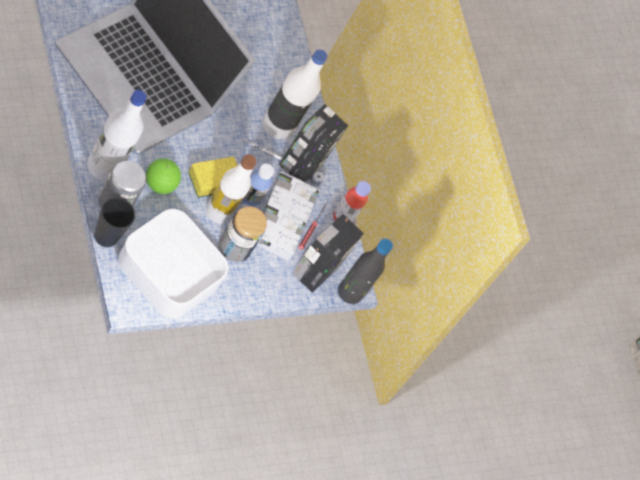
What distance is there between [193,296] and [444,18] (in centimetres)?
85.0

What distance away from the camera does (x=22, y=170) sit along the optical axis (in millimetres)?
5651

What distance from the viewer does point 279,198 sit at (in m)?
5.072

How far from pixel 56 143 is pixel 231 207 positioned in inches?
34.68

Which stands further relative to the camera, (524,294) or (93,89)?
(524,294)

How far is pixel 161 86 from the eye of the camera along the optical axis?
16.849ft

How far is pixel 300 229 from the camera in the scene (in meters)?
5.053

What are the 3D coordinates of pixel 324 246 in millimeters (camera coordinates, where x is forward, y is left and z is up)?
(4895, -9, -14)

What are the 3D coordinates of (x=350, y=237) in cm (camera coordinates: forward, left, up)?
(492.4, -6.4, 0.5)

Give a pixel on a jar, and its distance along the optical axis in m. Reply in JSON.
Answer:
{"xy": [243, 234], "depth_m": 4.905}

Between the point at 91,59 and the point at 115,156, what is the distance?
31.0 cm

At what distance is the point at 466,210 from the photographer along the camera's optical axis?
16.877ft

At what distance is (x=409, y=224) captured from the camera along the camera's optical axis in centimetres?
542.7

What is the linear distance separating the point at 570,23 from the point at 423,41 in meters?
1.209

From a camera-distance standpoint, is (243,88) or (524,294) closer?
(243,88)

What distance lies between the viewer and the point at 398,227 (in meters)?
5.486

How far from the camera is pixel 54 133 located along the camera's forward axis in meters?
5.726
